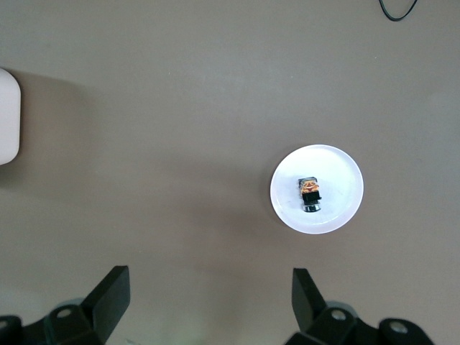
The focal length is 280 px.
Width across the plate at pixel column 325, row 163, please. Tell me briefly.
Looks like 18.5 cm.

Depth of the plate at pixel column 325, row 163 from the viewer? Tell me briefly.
Roughly 56.0 cm.

